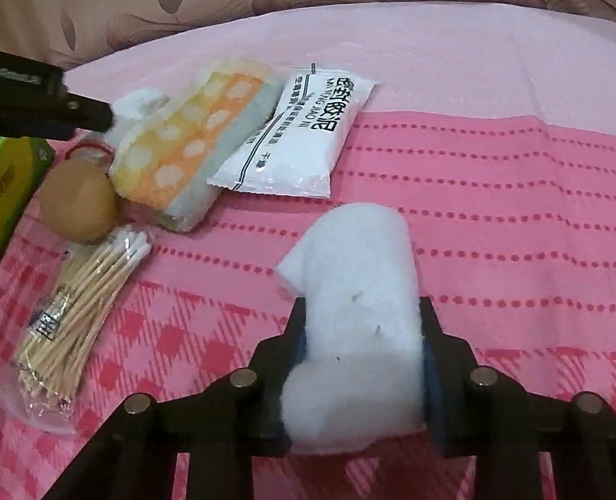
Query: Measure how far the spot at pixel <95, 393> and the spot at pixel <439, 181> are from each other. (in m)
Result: 0.188 m
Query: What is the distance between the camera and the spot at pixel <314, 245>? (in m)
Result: 0.127 m
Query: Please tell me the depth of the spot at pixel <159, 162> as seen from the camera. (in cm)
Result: 16.5 cm
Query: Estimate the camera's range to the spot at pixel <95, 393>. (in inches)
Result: 5.3 in
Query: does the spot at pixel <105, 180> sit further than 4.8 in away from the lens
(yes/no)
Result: yes
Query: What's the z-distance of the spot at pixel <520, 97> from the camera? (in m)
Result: 0.176 m
